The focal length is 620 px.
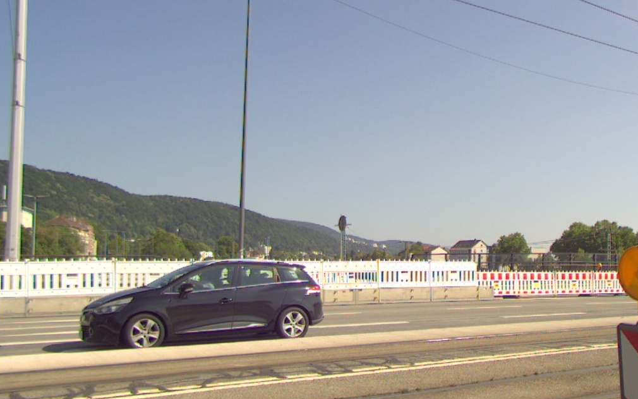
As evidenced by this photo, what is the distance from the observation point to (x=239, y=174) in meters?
23.2

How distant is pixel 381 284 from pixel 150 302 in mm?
12480

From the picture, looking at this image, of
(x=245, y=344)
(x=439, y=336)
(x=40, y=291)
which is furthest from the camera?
(x=40, y=291)

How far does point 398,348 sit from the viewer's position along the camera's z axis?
8513mm

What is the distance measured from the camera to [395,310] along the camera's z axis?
16.6 m

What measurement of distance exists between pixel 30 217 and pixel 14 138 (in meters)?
28.7

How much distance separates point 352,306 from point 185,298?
25.8ft

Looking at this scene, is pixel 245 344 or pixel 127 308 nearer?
pixel 245 344

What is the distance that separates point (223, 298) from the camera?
10730 mm

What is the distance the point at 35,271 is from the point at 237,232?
7.17 meters

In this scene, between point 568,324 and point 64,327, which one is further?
point 64,327

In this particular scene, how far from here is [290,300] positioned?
38.0 ft

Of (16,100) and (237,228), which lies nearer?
(16,100)

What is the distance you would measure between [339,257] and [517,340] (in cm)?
1239

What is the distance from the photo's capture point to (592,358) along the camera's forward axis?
24.4 ft

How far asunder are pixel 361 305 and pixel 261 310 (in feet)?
24.8

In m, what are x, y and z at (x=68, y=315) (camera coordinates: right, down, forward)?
(-6.21, 2.80, 16.12)

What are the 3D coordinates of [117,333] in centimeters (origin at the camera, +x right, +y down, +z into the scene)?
(-324, 209, 1036)

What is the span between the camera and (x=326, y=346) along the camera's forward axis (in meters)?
8.83

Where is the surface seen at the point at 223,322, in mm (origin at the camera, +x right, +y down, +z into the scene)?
(-1630, 2027, 10807)

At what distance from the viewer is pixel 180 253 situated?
63.0 feet

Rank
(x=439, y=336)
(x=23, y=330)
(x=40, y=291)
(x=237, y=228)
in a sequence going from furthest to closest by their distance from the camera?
1. (x=237, y=228)
2. (x=40, y=291)
3. (x=23, y=330)
4. (x=439, y=336)

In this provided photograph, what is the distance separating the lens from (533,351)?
309 inches
